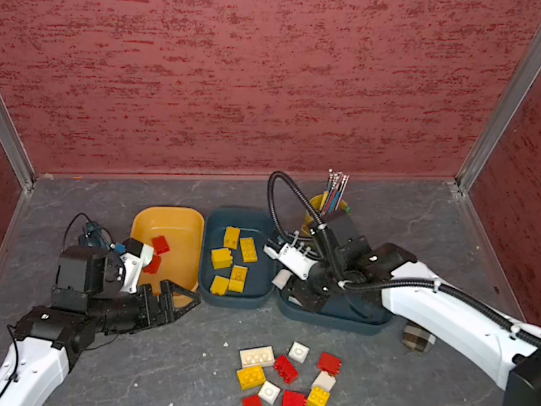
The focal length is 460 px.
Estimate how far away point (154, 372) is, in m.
0.90
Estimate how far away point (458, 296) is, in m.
0.54
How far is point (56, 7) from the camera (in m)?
0.92
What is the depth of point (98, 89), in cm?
107.1
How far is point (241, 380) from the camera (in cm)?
88.3
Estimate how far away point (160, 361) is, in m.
0.92
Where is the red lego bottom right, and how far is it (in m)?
(294, 405), 0.849 m
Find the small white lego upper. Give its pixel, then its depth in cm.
(297, 351), 92.5 cm
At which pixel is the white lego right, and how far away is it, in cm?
(324, 380), 88.2 cm
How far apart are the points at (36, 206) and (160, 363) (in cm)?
55.4
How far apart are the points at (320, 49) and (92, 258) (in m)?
0.67
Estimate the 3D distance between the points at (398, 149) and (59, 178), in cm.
91.6
